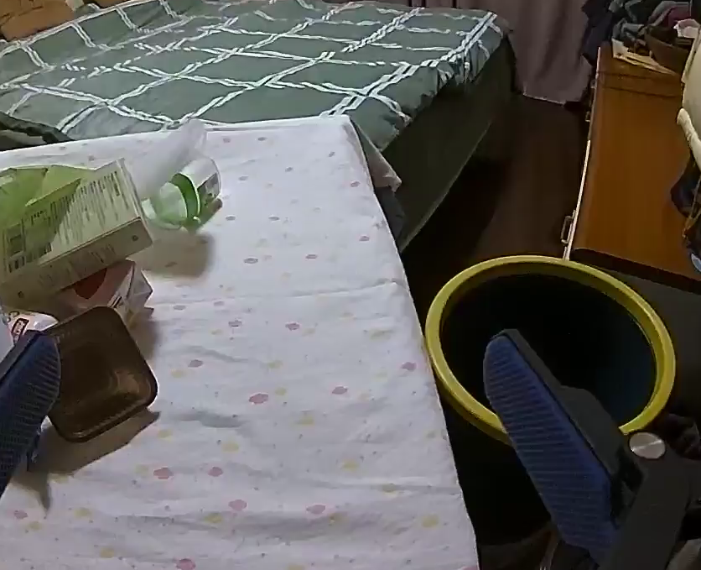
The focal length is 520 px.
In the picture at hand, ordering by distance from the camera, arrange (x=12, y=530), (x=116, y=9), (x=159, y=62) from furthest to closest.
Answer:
1. (x=116, y=9)
2. (x=159, y=62)
3. (x=12, y=530)

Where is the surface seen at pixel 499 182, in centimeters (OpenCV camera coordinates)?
(65.0, -41.8, 213.5)

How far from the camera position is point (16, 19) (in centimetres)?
177.7

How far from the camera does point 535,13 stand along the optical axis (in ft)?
8.168

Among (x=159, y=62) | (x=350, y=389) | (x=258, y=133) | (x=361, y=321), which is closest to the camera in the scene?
(x=350, y=389)

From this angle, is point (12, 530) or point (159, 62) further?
point (159, 62)

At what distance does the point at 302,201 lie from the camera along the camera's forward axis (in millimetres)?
493

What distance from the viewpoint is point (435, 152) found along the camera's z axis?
4.547ft

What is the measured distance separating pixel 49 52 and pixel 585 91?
2.789m

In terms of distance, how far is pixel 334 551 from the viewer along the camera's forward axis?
23.9cm

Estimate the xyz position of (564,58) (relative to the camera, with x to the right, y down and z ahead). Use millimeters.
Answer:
(1268, -1210, 2553)

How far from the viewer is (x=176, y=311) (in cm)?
37.4

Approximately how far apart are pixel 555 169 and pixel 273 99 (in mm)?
1549

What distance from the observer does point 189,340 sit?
0.352 m

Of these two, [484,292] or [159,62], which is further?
[159,62]

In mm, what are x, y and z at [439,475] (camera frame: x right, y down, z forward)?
(52, 108, 275)

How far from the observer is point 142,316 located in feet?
1.207

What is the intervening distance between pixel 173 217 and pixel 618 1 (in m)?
2.148

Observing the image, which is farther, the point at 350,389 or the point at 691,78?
the point at 691,78

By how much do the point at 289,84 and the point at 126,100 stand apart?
46.6cm

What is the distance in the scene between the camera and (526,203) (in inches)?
78.50

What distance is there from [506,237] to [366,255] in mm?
1501

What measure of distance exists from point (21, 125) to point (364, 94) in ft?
3.274
